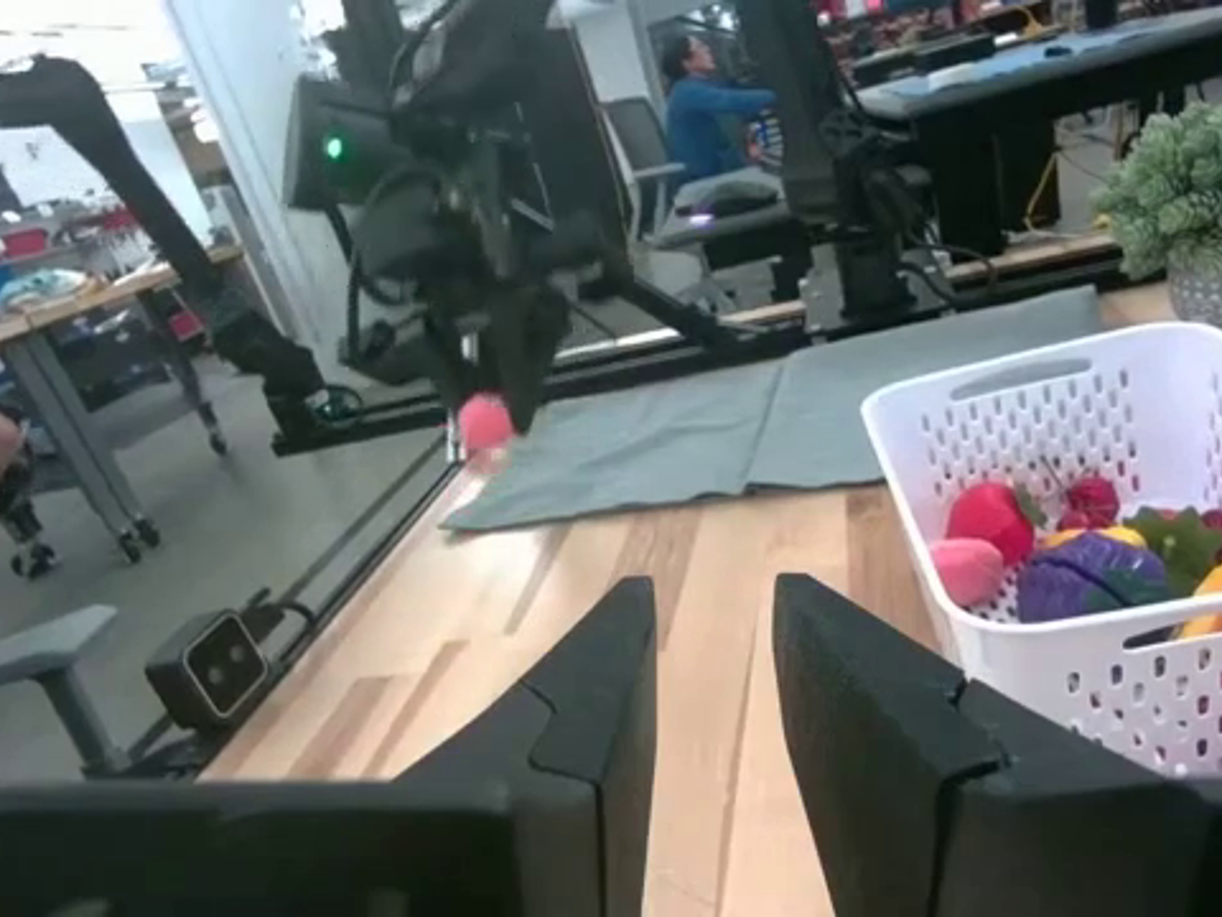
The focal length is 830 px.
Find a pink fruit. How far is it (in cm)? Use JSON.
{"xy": [971, 564], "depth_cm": 34.8}
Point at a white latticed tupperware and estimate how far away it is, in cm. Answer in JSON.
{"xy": [1157, 406], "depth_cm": 36.8}
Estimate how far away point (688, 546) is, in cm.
47.9
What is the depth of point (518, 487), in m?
0.62
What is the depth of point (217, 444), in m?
3.83
